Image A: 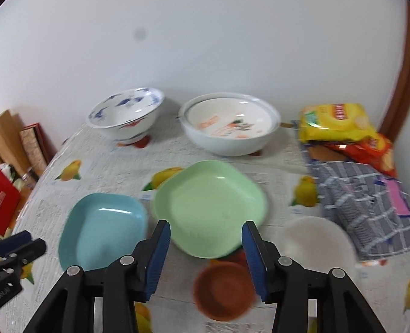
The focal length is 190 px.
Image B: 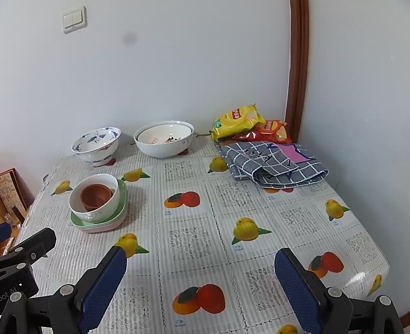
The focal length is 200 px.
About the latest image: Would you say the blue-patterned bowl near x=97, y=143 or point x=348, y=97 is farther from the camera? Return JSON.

{"value": "blue-patterned bowl near x=97, y=143"}

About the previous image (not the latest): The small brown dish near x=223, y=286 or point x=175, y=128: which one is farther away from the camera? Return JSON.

{"value": "point x=175, y=128"}

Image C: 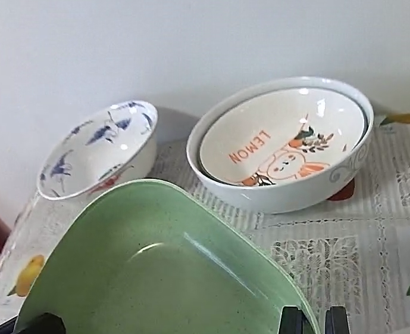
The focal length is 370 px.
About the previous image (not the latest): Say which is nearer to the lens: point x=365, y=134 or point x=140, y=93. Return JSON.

{"value": "point x=365, y=134"}

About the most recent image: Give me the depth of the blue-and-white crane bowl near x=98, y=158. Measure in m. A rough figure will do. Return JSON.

{"value_m": 0.53}

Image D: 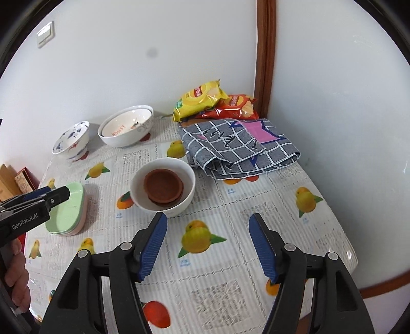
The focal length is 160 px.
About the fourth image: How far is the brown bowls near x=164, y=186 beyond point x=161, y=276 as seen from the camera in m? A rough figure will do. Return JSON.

{"value_m": 0.06}

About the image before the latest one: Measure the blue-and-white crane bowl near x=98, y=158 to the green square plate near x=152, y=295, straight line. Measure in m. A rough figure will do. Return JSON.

{"value_m": 0.39}

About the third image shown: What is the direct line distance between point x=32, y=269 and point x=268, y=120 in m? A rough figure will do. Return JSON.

{"value_m": 0.37}

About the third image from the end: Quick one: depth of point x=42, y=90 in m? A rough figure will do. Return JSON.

{"value_m": 0.54}

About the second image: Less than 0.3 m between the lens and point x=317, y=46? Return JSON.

{"value": false}

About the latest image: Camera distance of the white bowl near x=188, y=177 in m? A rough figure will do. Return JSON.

{"value_m": 0.29}

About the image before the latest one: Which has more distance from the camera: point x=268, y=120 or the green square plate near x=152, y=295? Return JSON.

{"value": "point x=268, y=120"}

